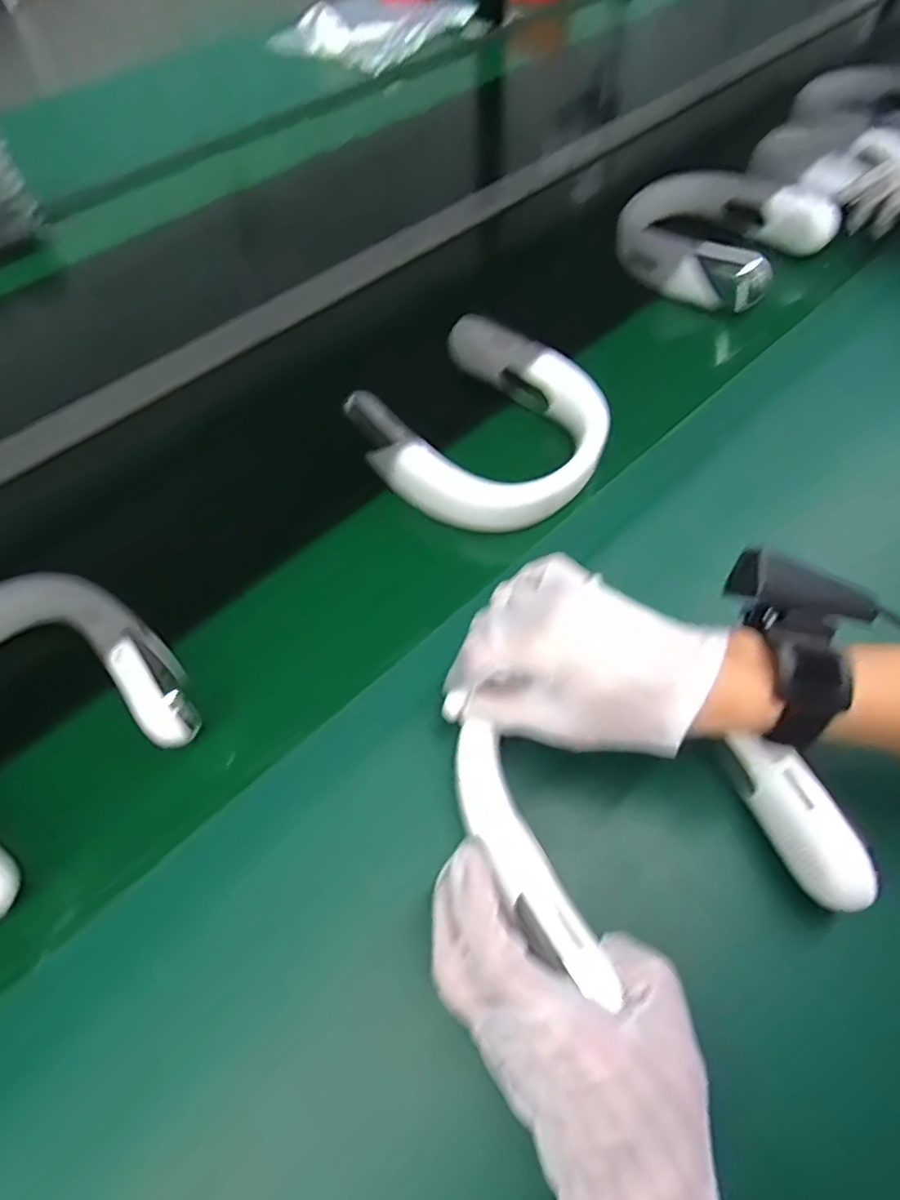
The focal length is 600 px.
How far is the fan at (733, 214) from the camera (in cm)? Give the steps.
Edge pixels: (623, 207), (820, 250)
Real span ≈ 23.6 cm
Span in pixels = √((820 − 623)² + (250 − 207)²) = 202 px
Distance from the camera = focal length × real span / span in pixels = 600 × 23.6 / 202 = 70.1 cm
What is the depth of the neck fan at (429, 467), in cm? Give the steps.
Edge pixels: (395, 493), (578, 365)
Real span ≈ 19.5 cm
Span in pixels = √((578 − 395)² + (493 − 365)²) = 223 px
Distance from the camera = focal length × real span / span in pixels = 600 × 19.5 / 223 = 52.5 cm
